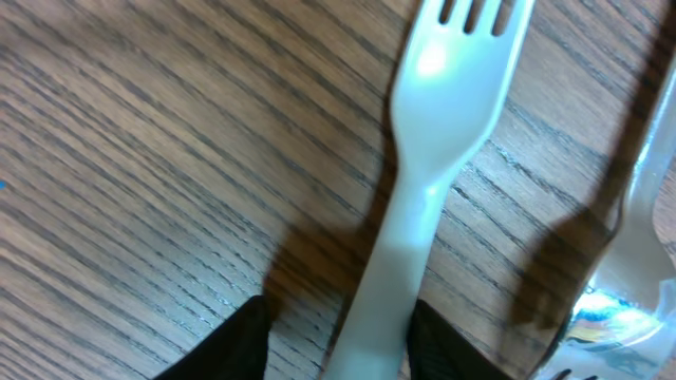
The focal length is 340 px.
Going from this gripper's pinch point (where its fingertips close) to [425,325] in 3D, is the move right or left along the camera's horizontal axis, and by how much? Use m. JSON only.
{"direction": "right", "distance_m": 0.020}

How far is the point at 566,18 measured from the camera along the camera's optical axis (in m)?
0.082

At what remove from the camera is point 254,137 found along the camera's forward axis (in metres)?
0.089

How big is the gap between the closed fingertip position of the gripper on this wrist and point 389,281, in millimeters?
19

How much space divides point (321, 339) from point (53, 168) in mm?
88

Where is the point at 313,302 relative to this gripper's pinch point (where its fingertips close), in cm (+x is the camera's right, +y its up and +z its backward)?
(-0.7, 0.2, -0.2)

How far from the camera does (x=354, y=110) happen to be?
3.44 inches

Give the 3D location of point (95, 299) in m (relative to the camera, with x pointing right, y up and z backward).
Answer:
(-0.071, -0.032, -0.099)

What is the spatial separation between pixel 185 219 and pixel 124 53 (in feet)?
0.148

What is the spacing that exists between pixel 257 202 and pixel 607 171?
0.303 ft

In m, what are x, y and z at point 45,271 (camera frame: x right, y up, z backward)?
(-0.085, -0.023, -0.098)

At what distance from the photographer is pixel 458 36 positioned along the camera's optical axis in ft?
0.266

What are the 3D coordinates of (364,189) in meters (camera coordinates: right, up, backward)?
(0.007, 0.000, -0.091)

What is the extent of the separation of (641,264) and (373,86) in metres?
0.082

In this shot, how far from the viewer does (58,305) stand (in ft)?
0.329

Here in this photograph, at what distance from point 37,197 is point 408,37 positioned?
0.109 m

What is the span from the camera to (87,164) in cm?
9.2

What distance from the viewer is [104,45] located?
0.086 meters

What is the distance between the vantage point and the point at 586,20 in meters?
0.082

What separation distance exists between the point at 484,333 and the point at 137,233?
0.335ft

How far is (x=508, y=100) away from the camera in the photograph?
86 millimetres
